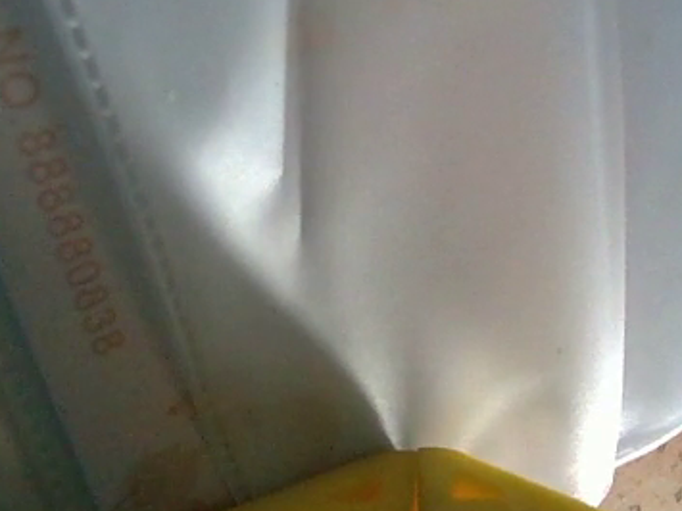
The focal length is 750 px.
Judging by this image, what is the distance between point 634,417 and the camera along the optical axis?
12.3cm

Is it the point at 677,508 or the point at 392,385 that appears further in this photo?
the point at 677,508

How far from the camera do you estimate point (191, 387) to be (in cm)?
7.5

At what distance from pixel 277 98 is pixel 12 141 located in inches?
0.88

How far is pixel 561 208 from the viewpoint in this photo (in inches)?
3.73

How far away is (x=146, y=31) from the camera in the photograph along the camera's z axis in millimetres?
61

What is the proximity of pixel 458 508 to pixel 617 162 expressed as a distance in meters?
0.052

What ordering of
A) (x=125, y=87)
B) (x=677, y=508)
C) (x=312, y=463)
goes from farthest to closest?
(x=677, y=508), (x=312, y=463), (x=125, y=87)

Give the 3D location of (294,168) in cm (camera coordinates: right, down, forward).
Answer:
(-0.4, -0.8, 7.2)

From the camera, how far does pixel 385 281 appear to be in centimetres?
8.3

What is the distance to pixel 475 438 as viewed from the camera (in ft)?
0.326

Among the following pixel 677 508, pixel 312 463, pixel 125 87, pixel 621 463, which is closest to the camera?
pixel 125 87

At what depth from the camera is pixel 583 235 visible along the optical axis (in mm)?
99

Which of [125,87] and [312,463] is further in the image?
[312,463]

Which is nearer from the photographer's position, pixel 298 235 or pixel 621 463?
pixel 298 235

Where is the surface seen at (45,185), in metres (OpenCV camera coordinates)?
(-0.024, -0.006, 0.062)

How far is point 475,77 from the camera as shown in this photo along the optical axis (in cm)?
8.0

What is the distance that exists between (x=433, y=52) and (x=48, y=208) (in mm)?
40

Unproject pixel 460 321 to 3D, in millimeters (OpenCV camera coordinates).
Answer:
(15, 8, 91)

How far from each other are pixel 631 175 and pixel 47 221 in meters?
0.076

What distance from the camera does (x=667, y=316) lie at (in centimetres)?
11.9

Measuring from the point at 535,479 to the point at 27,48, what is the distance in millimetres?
88

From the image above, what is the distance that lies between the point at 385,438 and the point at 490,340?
1.8 cm
